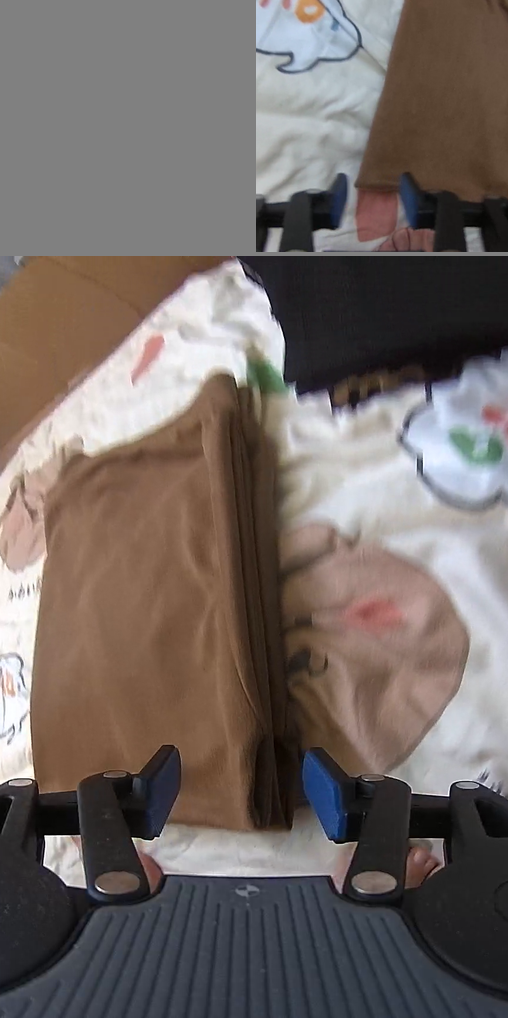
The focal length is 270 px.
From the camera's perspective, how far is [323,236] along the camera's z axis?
23.7cm

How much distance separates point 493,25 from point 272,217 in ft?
1.229

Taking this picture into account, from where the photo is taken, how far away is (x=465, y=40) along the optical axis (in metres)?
0.309

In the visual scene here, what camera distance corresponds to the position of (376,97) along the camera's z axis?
0.844 feet

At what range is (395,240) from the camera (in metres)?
0.265

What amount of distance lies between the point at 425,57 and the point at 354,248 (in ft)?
0.701

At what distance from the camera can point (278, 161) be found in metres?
0.213

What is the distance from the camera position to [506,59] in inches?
13.79

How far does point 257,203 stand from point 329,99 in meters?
0.155

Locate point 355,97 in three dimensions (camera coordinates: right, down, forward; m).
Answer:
(-0.025, -0.027, 0.247)

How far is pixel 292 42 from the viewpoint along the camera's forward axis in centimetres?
22.5

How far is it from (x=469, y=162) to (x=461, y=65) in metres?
0.114

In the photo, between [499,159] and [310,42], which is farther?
[499,159]

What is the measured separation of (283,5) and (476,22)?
248 mm

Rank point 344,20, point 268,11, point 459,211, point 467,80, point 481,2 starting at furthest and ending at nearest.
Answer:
point 481,2 → point 467,80 → point 344,20 → point 268,11 → point 459,211

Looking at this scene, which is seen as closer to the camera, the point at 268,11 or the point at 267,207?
the point at 267,207

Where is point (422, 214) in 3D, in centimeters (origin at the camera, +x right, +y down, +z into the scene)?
(1.6, 3.5, 10.0)

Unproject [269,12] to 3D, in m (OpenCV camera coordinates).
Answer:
(-0.104, -0.105, 0.215)

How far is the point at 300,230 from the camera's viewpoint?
73 mm

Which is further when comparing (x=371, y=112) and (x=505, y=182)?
(x=505, y=182)

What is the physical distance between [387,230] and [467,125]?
147mm

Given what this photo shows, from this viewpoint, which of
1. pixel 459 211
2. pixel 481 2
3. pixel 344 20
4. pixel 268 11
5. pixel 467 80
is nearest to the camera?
pixel 459 211

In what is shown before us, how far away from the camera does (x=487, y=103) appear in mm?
315
